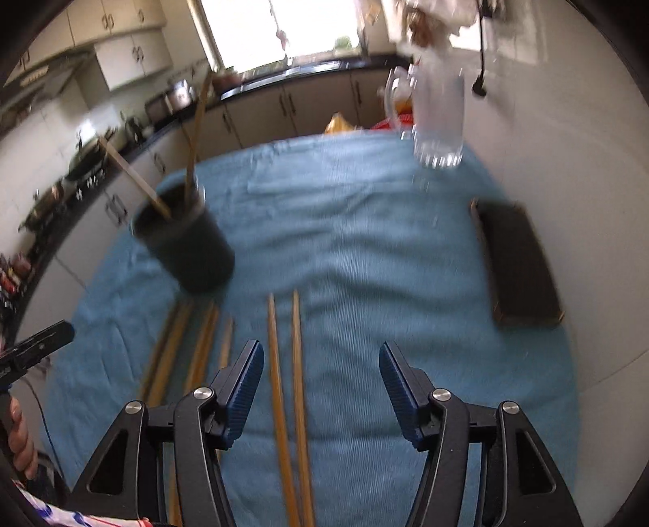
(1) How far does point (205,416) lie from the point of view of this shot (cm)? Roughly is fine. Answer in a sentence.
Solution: Point (205,416) appears at a camera distance of 7cm.
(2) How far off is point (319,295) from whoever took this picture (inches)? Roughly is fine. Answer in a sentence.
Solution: From the lens, point (319,295) is about 9in away.
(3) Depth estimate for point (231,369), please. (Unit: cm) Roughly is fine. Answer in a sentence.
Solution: Point (231,369) lies at roughly 9cm from the camera.
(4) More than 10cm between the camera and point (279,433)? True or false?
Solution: True.
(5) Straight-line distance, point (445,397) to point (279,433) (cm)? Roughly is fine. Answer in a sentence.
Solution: In the real scene, point (445,397) and point (279,433) are separated by 13cm, point to point.
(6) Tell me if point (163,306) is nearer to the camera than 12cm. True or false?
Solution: False.
